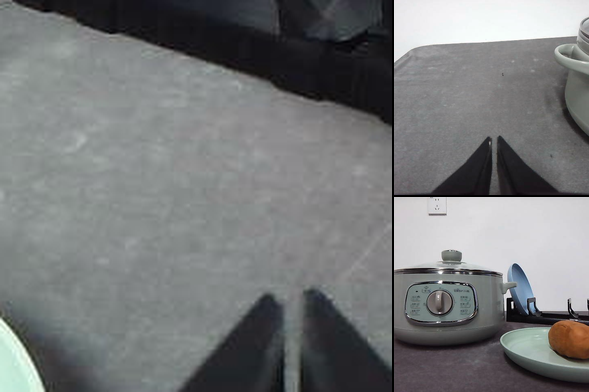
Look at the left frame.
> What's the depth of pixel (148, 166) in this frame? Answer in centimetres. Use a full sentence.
In camera coordinates, pixel (148, 166) has a depth of 36.1 centimetres.
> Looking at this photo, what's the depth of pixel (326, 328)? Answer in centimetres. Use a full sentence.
Pixel (326, 328) lies at roughly 11.5 centimetres from the camera.
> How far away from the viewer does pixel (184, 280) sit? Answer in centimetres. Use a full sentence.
Pixel (184, 280) lies at roughly 31.0 centimetres from the camera.
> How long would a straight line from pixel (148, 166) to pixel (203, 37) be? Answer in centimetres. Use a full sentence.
The distance from pixel (148, 166) to pixel (203, 37) is 8.5 centimetres.
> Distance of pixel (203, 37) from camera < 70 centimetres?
yes
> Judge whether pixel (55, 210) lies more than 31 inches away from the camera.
no
